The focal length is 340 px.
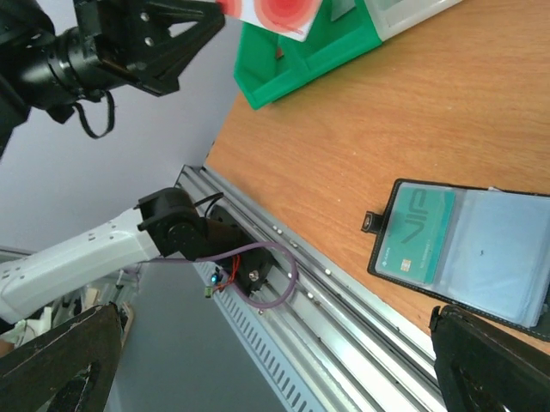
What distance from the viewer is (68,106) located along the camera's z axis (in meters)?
0.329

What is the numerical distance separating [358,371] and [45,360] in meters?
0.323

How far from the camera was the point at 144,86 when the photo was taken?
301 mm

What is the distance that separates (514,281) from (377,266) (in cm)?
11.6

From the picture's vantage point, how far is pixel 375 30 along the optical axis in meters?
0.390

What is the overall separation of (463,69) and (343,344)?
0.306 meters

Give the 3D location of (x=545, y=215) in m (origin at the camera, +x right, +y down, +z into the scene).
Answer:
(0.200, 0.009, 0.245)

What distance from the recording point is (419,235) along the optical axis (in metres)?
0.312

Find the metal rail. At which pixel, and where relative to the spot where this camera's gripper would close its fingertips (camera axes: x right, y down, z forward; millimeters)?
(344, 300), offset (79, 74, 278)

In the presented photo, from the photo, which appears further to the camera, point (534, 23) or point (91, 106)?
point (91, 106)

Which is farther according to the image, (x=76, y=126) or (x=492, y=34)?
(x=76, y=126)

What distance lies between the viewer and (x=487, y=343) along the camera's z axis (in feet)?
0.226

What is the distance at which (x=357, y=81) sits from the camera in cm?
44.4

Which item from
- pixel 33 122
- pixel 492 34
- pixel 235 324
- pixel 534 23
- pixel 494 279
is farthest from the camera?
pixel 33 122

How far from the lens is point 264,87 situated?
0.532 m

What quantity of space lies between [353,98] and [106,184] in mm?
543

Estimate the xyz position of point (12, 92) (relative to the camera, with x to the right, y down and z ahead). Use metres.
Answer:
(-0.227, -0.097, 0.291)

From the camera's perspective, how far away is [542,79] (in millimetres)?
281
